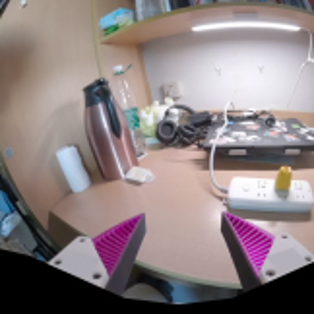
whats closer to the camera the counter at column 185, row 216 or the dark red flask at column 107, row 130
[A] the counter
[B] the dark red flask
Answer: A
whats closer to the camera the white roll at column 74, row 169 or the white power strip at column 272, row 190
[A] the white power strip
[B] the white roll
Answer: A
whats closer to the camera the yellow plug at column 284, row 179 or the shelf at column 214, row 20
[A] the yellow plug
[B] the shelf
Answer: A
whats closer to the camera the surface at column 84, row 239 or the surface at column 183, row 192
[A] the surface at column 183, row 192
[B] the surface at column 84, row 239
Answer: B
whats closer to the camera the surface at column 103, row 258 or the surface at column 295, row 78
[A] the surface at column 295, row 78
[B] the surface at column 103, row 258
Answer: B
whats closer to the camera the surface at column 233, row 202 or the surface at column 235, row 253
[A] the surface at column 235, row 253
[B] the surface at column 233, row 202
Answer: A
